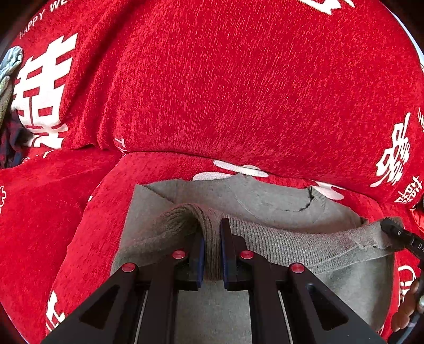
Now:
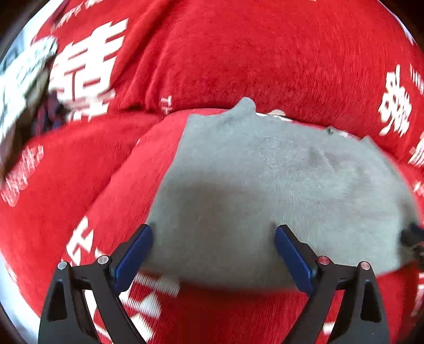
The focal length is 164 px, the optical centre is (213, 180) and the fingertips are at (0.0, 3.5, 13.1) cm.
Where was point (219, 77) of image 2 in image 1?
[177, 126]
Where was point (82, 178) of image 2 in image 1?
[43, 240]
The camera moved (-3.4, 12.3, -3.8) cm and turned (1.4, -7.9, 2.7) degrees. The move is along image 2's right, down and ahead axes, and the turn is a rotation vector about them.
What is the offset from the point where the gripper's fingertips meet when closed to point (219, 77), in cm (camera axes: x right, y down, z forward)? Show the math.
Same point in image 1: (177, 126)
Lens distortion: too large to triangulate
Depth by eye ~ 26.1 cm
Right of the camera ~ 1.1 cm
Down from the camera ~ -19.2 cm
From the fingertips = (right, down, depth) - fingertips = (1.1, -19.2, 26.1) - (0.0, 3.5, 13.1) = (1.1, -22.7, 13.0) cm
Between the fingers? no
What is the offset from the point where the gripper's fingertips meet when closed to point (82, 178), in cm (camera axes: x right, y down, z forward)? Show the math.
Same point in image 1: (43, 240)
Lens distortion: too large to triangulate
Depth by eye ~ 20.1 cm
Right of the camera ~ -21.0 cm
Down from the camera ~ -0.3 cm
From the fingertips = (right, down, depth) - fingertips = (-21.0, -0.3, 20.1) - (0.0, 3.5, 13.1) = (-21.0, -3.8, 7.0) cm
Between the fingers? no
